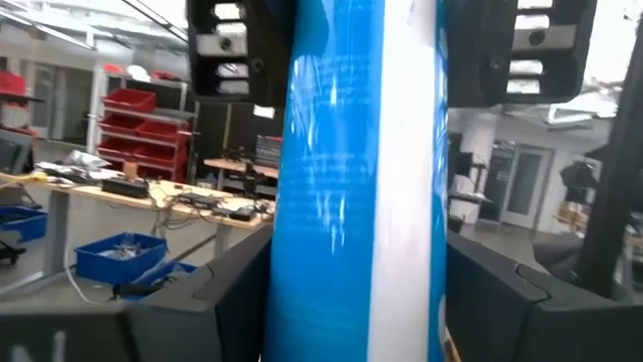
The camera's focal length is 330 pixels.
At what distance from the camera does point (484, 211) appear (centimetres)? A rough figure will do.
Roughly 420 cm from the viewpoint.

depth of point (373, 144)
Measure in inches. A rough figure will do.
Roughly 3 in from the viewpoint.

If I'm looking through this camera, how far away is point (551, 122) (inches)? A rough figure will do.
Around 163 in.

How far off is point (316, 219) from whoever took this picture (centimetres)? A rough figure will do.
The camera is 8 cm from point (316, 219).

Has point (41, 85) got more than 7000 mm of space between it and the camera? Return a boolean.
false

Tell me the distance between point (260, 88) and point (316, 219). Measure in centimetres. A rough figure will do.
It comes to 9 cm.

